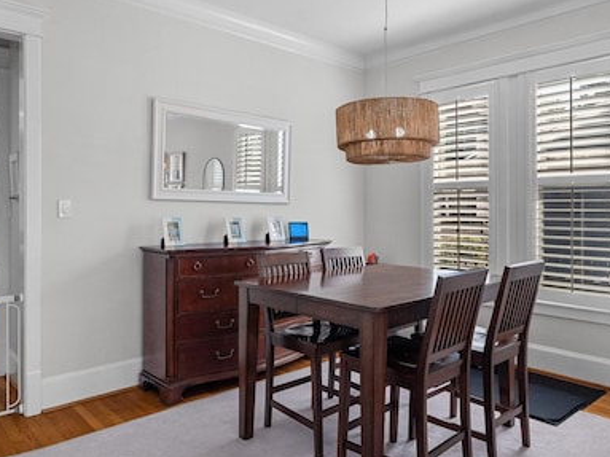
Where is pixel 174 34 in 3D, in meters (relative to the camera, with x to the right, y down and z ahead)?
(-0.95, -1.42, 3.66)

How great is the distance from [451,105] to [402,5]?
3.49 ft

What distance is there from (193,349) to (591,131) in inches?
122

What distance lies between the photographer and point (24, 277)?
3.09 m

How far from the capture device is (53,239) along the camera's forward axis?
318cm

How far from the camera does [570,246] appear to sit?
3.69 meters

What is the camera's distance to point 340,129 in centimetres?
284

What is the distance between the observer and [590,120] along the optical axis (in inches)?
140

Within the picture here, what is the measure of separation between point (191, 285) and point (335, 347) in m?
1.12

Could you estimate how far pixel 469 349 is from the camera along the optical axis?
240 cm

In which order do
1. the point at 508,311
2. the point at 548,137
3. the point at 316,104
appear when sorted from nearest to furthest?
the point at 508,311
the point at 548,137
the point at 316,104

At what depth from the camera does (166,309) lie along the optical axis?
130 inches

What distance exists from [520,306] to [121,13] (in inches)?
120

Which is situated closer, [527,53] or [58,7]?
[58,7]

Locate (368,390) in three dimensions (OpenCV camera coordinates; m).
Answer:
(0.26, 0.65, 2.12)

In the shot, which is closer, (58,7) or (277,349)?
(58,7)

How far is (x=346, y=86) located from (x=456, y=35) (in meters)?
1.15

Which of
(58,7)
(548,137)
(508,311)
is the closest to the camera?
(508,311)

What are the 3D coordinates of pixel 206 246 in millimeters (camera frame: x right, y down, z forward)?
(-704, 118, 3694)

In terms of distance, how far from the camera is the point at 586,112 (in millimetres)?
3561

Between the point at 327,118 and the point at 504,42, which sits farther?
the point at 327,118

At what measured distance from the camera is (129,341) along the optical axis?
3568 mm

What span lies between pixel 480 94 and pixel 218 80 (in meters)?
2.14
